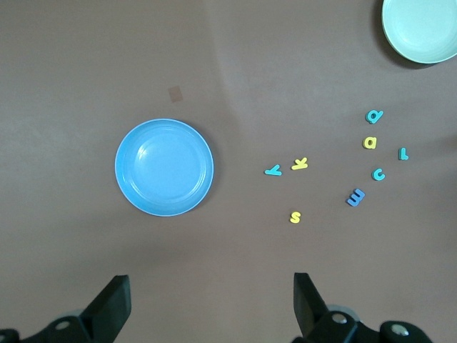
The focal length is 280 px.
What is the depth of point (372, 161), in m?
0.595
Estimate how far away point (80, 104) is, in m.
0.561
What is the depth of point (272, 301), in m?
0.628
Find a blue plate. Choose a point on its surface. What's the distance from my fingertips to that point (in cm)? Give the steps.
Where the fingertips would meet: pixel (213, 279), depth ≈ 16.4 cm
Blue plate: pixel (164, 166), depth ≈ 57.8 cm
Ahead = object depth - fingertip depth = 57.8 - 16.4 = 41.4 cm
Right of the fingertips ≈ -12.8 cm
Down from the fingertips ≈ -8.0 cm
Straight-line distance = √(ahead² + right² + down²) = √(41.4² + (-12.8)² + (-8.0)²) = 44.1 cm
